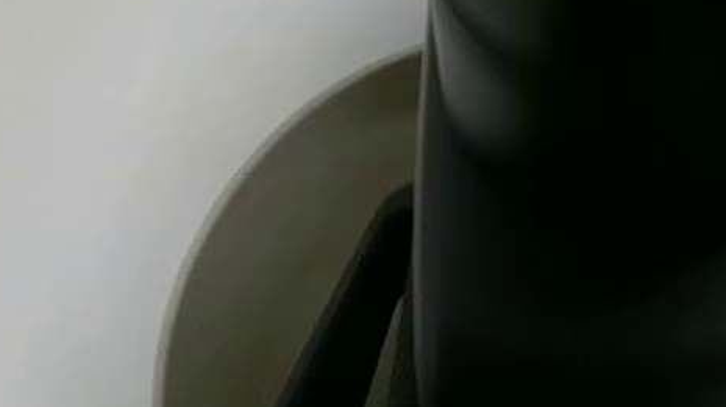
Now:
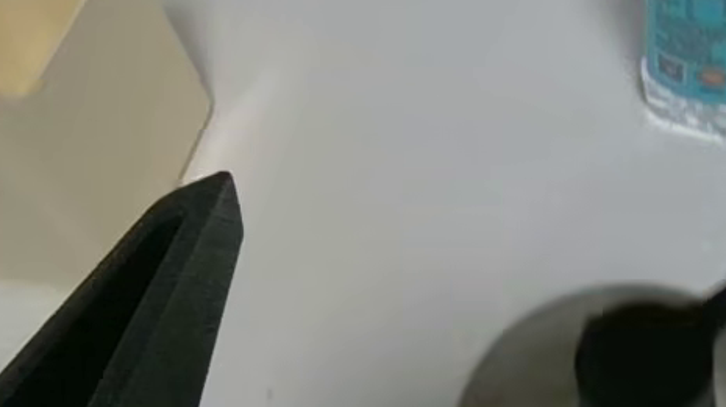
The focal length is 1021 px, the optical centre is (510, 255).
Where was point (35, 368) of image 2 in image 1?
on the gripper
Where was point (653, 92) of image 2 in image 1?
out of view
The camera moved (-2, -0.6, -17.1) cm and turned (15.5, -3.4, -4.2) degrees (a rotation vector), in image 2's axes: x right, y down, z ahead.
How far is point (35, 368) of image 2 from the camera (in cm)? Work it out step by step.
Match in image 1: it moves with the camera, so can't triangulate
Depth by eye ≈ 9.3 cm
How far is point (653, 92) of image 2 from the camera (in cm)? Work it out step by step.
Match in image 1: out of view, so can't triangulate
Depth by eye ≈ 45.1 cm
